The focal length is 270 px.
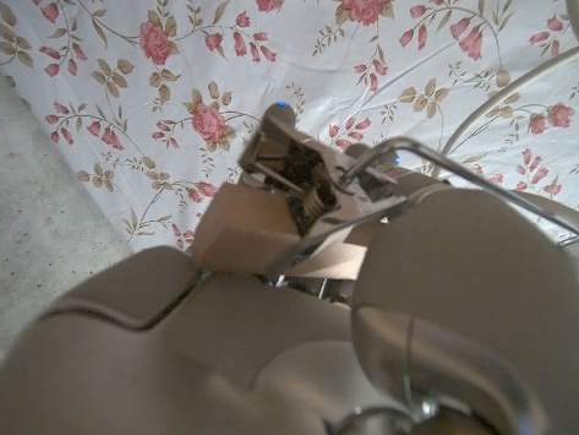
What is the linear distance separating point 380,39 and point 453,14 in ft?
0.318

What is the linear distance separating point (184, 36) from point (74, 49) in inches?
6.78

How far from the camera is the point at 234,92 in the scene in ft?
1.455

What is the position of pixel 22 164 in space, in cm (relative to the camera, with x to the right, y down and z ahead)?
(-49.6, -9.0, 55.1)

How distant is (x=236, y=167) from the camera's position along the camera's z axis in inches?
19.78

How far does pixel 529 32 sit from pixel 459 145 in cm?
15.1

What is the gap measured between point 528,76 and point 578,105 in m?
0.092

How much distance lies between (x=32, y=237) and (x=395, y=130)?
68.5 centimetres

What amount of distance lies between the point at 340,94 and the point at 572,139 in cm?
36.9

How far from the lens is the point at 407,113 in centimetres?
42.1

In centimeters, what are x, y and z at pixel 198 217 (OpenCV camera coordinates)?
(-18.1, 0.1, 56.5)

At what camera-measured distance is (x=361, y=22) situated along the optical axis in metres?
0.376

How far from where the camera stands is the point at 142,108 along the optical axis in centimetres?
47.4

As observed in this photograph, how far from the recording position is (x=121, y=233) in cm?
60.7

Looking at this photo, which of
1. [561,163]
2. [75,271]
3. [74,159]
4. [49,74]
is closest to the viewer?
[561,163]

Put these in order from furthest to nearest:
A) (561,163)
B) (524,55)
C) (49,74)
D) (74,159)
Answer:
(74,159), (49,74), (561,163), (524,55)

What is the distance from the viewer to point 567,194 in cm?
43.6

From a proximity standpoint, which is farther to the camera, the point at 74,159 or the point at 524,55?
the point at 74,159

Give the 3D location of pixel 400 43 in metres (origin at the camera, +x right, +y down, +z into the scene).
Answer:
(0.158, -0.226, 0.381)

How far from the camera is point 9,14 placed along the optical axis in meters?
0.419

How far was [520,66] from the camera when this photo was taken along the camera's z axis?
37.0cm

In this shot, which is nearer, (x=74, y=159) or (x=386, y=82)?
(x=386, y=82)

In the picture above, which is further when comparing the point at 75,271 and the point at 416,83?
the point at 75,271
